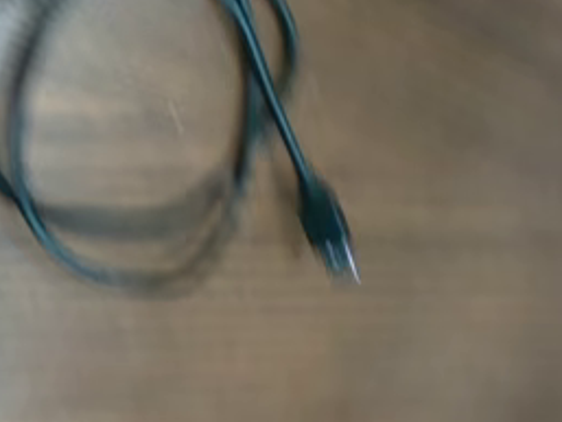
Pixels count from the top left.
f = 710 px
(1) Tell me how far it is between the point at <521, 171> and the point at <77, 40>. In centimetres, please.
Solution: 27 cm
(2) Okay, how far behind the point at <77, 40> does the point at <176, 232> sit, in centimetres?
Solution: 4 cm
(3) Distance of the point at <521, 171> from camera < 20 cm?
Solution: no
